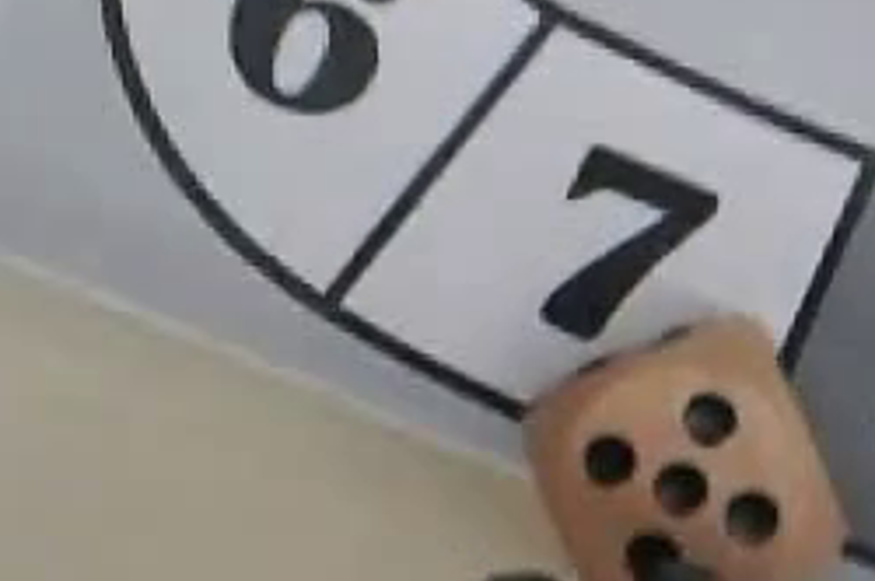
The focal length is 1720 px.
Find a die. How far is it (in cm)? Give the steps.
Position in the image: (670, 453)
Edges: (557, 528), (808, 428)
Size in the image = √((808 - 557)² + (528 - 428)²) = 270 px
True size ≈ 2.8 cm
Distance from the camera = focal length · true size / size in the image = 1720 · 2.8 / 270 = 17.8 cm
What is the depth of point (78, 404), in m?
0.213
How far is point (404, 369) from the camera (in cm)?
21.0
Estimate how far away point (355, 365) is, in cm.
21.0
